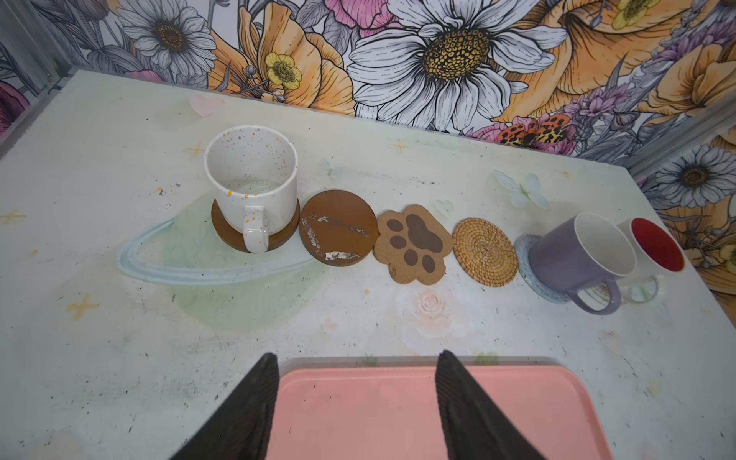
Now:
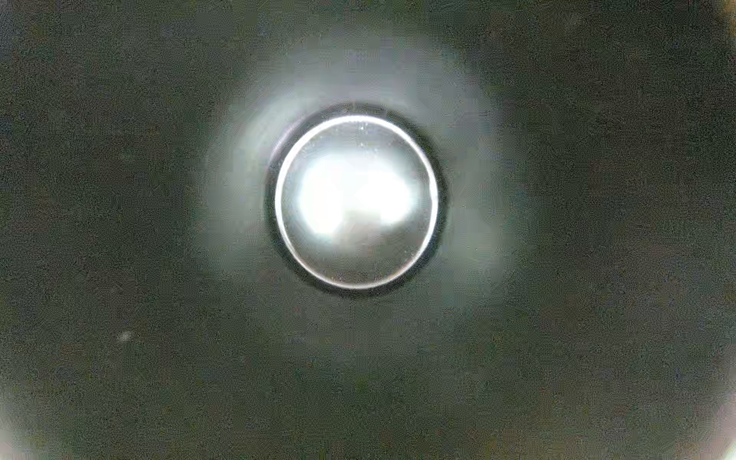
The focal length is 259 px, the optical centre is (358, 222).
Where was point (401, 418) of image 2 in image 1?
out of view
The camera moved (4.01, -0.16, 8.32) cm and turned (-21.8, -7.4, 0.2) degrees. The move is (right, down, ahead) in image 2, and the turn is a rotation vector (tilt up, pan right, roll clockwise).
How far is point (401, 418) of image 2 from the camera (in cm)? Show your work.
In image 1: out of view, so can't triangulate
Estimated depth ≈ 9.8 cm
